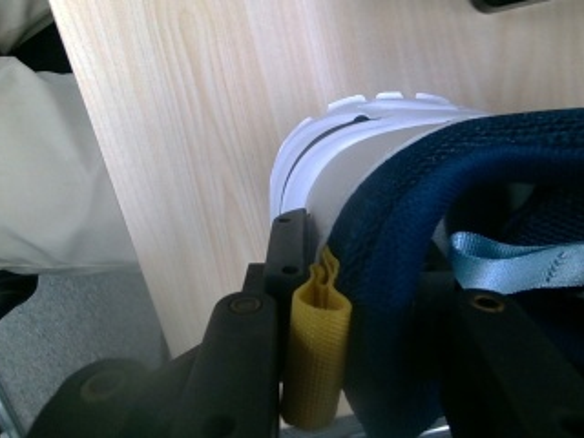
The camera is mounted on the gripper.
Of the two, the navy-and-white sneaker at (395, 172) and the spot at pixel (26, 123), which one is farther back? spot at pixel (26, 123)
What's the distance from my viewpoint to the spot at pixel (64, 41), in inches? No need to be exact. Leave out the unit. 9
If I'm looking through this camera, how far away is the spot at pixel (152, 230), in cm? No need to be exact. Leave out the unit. 26
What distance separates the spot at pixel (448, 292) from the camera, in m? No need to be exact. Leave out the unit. 0.08
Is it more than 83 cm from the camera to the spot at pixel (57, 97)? no
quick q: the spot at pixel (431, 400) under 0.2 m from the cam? yes
